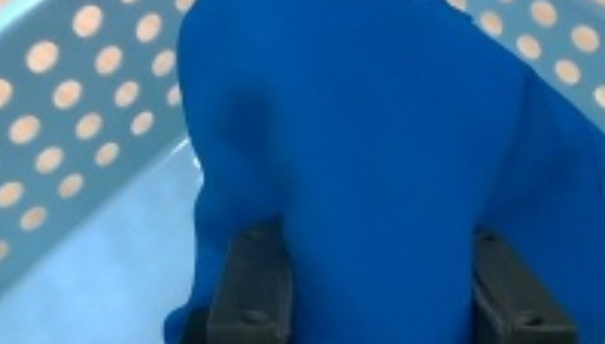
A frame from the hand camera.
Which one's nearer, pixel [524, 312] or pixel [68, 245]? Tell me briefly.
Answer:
Pixel [524, 312] is closer to the camera.
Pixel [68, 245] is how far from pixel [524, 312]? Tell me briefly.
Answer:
I get 176 mm.
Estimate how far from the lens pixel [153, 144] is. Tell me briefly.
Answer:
Looks like 223 mm.
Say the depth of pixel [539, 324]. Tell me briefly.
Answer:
The camera is 70 mm from pixel [539, 324].
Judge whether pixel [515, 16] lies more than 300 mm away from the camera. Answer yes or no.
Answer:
No
